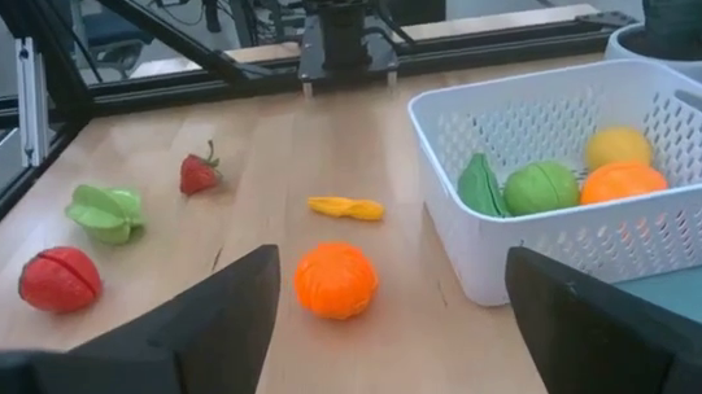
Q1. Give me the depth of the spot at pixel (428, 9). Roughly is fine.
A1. approximately 2319 millimeters

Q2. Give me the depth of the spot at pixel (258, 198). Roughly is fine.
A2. approximately 385 millimeters

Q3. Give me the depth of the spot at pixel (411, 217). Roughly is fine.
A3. approximately 342 millimeters

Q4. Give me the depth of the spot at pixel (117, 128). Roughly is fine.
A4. approximately 532 millimeters

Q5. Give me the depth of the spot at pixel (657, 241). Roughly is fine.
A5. approximately 235 millimeters

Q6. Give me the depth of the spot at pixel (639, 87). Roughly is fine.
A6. approximately 321 millimeters

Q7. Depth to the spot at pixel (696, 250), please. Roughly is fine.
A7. approximately 249 millimeters

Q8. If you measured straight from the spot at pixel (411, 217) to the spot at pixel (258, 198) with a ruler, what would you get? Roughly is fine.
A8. approximately 140 millimeters

